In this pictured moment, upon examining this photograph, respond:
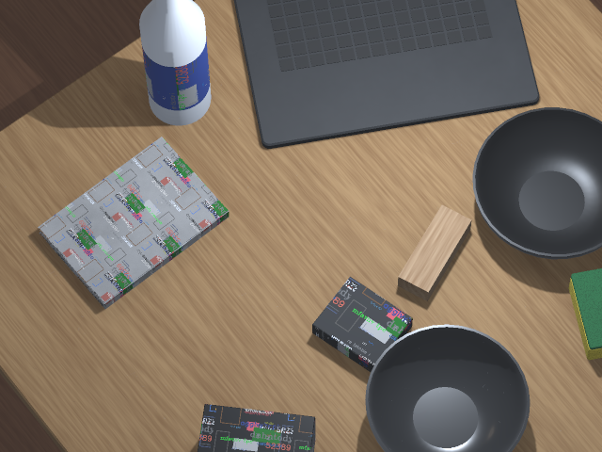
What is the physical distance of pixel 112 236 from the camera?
3.123 m

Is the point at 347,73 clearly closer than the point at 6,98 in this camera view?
Yes

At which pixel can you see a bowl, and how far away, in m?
(543, 183), 3.162 m

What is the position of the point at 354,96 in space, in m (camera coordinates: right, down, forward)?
(0.065, -0.157, 3.204)

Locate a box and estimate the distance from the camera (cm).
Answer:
(360, 324), 306.2 cm

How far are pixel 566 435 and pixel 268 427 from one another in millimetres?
351

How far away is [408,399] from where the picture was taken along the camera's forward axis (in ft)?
9.993

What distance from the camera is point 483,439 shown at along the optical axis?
3.024 m

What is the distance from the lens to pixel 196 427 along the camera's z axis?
3040mm

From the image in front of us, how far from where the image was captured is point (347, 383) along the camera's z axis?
3061mm

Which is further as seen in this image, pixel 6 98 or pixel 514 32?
pixel 6 98

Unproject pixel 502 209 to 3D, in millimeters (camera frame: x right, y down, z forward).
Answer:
(240, -20, 3141)

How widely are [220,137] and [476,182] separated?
319 mm

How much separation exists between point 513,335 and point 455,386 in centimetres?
9.5

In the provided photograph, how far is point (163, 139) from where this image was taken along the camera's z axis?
10.420ft

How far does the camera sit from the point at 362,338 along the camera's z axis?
3.054m

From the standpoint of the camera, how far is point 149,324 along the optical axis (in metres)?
3.094

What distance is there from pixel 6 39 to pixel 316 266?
1070 mm
